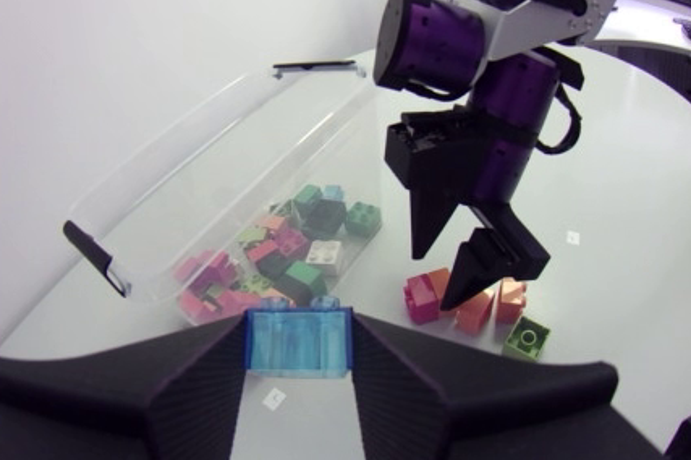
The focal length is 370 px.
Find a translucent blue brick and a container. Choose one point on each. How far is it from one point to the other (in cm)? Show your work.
Translucent blue brick: at (301, 344), depth ~ 10.1 cm
Container: at (199, 136), depth ~ 37.7 cm
Offset across the image ~ 16.7 cm
Depth offset = 37.7 - 10.1 = 27.6 cm
Total distance = sqrt(offset across the image**2 + depth offset**2) = sqrt(16.7**2 + 27.6**2) = 32.3 cm
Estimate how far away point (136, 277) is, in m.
0.19
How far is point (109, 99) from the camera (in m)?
0.55
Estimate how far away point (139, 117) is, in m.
0.60
